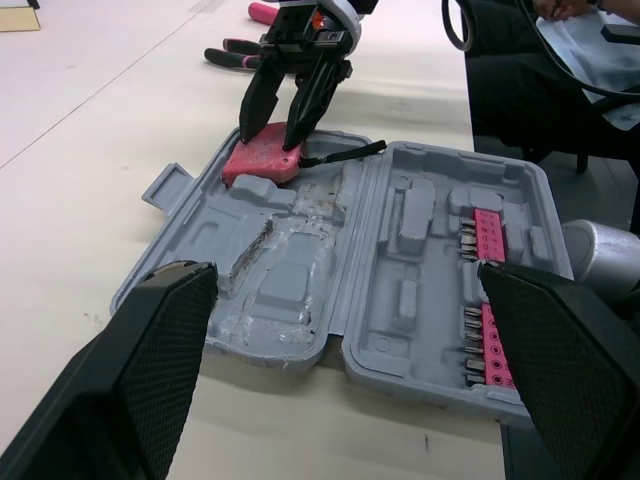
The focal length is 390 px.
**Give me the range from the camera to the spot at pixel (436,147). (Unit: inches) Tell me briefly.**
About 12.0 in from the camera.

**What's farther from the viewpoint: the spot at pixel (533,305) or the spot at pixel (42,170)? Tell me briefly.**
That's the spot at pixel (42,170).

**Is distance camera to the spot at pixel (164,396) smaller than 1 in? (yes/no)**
No.

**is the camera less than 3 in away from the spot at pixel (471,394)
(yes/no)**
No.

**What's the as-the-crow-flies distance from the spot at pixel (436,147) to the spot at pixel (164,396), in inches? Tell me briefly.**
The distance is about 11.2 in.

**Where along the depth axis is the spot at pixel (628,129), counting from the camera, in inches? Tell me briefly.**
Its depth is about 34.1 in.

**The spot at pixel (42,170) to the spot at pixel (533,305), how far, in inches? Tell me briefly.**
Roughly 14.9 in in a straight line.

